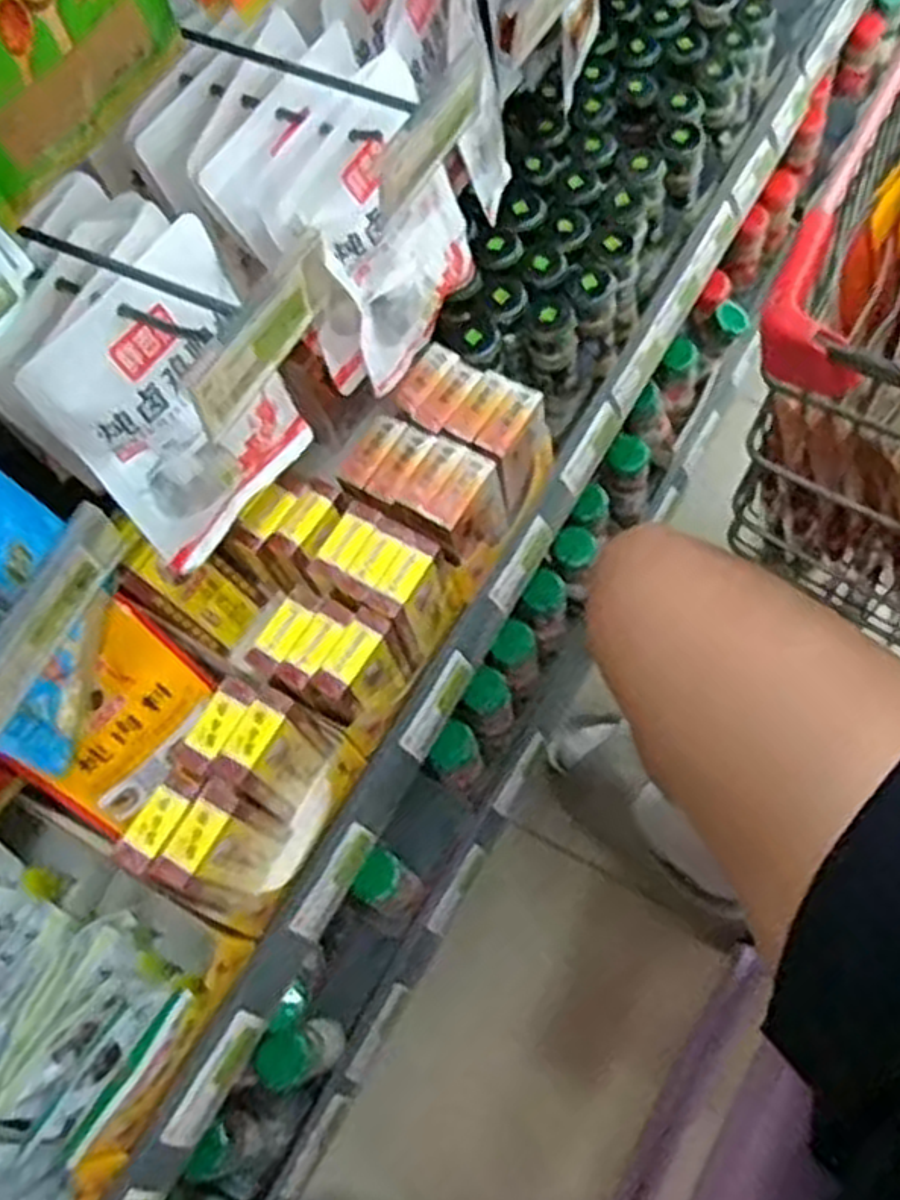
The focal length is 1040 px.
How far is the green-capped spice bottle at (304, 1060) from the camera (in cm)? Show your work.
Opposite edges: (253, 1074), (344, 1034)
Real size ≈ 7.7 cm
Size in the image = √((344 − 253)² + (1074 − 1034)²) = 99 px
Distance from the camera = focal length × real size ÷ size in the image = 1040 × 7.7 ÷ 99 = 80.9 cm
